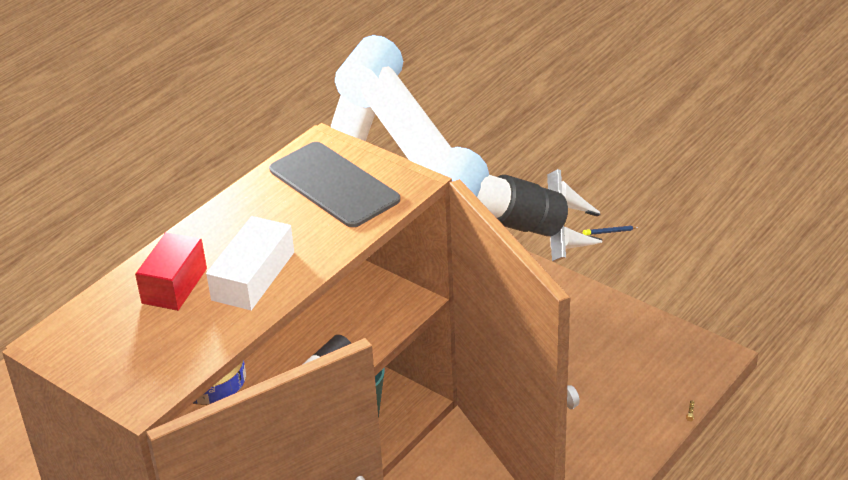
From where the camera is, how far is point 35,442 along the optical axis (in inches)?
60.31

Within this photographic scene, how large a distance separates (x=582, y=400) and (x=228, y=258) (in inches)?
23.28

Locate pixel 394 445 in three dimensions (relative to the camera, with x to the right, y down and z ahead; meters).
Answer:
(-0.037, 0.259, 1.815)

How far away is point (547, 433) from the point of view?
1.63 metres

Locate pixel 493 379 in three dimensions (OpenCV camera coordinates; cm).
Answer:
(8.3, 16.8, 173.1)

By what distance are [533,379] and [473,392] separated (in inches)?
8.08

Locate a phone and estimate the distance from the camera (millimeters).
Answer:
(334, 184), 1645 millimeters

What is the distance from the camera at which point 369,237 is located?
1580mm

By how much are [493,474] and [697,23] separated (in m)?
2.50

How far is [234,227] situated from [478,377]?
1.230ft

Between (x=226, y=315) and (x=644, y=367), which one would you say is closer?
(x=226, y=315)

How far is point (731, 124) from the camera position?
3.63 metres

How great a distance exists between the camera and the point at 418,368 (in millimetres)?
1880

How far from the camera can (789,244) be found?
325.8cm

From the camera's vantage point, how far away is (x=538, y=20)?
4.07 m

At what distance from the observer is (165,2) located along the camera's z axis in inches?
166.85

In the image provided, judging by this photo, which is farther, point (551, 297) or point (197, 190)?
point (197, 190)

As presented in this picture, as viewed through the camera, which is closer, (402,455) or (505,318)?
(505,318)
